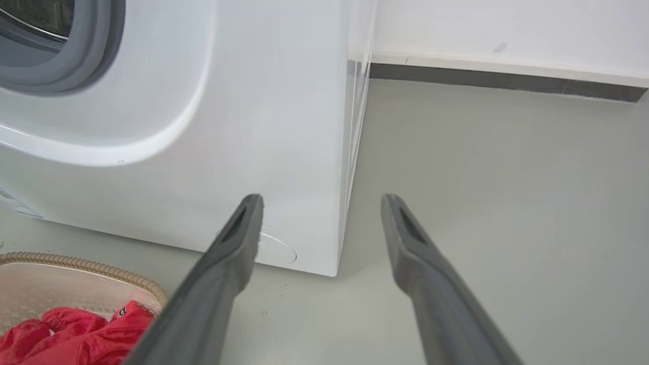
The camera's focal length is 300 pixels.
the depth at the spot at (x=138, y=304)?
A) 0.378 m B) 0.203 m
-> A
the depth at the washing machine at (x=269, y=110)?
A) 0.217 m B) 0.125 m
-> A
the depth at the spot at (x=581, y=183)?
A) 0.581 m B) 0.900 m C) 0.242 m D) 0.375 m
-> A
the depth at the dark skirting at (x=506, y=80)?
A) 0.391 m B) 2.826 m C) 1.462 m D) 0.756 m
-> D
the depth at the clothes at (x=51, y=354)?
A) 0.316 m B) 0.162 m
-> A
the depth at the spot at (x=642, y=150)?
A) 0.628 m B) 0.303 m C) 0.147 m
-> A
